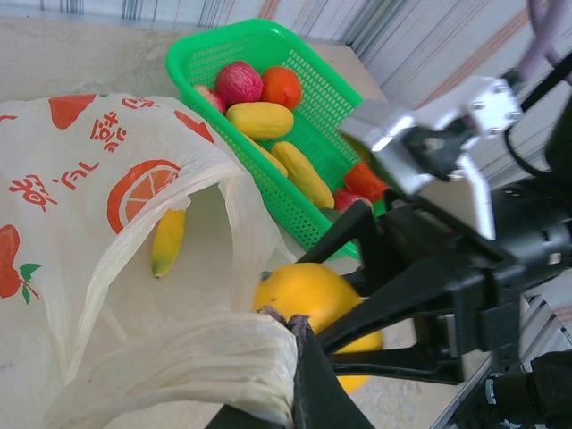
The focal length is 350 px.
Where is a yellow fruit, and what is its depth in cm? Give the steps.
Location: (302, 174)
Edge pixels: (279, 142), (327, 207)
Span in the image = √((327 − 279)² + (207 − 142)²) = 81 px
True span ≈ 11.6 cm
Distance from the camera = focal length × true span ÷ span in the image = 350 × 11.6 ÷ 81 = 50.1 cm
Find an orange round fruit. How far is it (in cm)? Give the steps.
Location: (282, 88)
Edge pixels: (262, 80), (301, 93)
Span in the image = √((301 − 262)² + (93 − 80)²) = 41 px
True span ≈ 6.4 cm
Distance from the camera = focal length × true span ÷ span in the image = 350 × 6.4 ÷ 41 = 54.6 cm
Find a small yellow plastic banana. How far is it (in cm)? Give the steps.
Location: (167, 241)
Edge pixels: (155, 238), (181, 245)
Span in the image = √((181 − 155)² + (245 − 238)²) = 27 px
True span ≈ 2.7 cm
Distance from the camera = focal length × true span ÷ span in the image = 350 × 2.7 ÷ 27 = 35.0 cm
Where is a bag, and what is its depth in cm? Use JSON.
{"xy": [94, 165], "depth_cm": 25.5}
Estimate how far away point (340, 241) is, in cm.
20.8
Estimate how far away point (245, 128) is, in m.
0.485
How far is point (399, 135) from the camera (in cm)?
15.1
